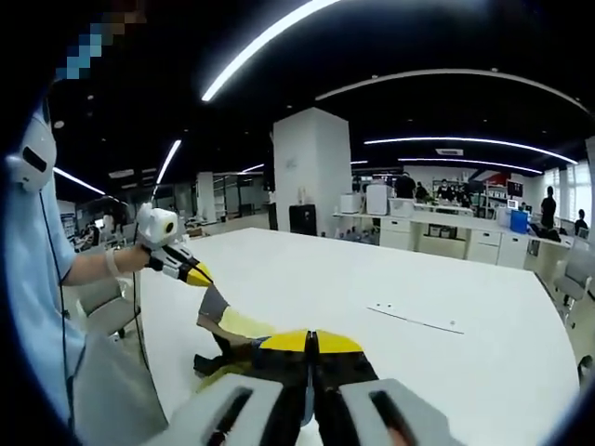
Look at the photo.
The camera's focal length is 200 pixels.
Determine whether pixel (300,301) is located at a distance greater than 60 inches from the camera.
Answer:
nope
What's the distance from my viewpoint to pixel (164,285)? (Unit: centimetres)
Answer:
67.4 centimetres
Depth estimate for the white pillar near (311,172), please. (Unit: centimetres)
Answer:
285.6 centimetres
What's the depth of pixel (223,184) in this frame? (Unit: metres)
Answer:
5.654 metres
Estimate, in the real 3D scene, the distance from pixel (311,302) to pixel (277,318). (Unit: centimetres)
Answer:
12.7 centimetres
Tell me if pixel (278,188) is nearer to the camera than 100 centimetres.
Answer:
nope
